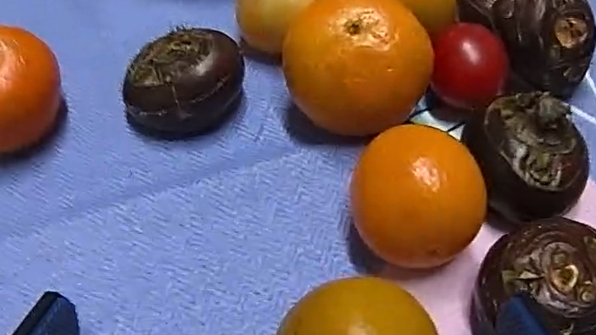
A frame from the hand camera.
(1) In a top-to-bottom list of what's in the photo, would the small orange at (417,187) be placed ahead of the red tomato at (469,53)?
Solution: No
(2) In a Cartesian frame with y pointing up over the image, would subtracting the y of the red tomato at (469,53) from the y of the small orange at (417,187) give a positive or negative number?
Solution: Negative
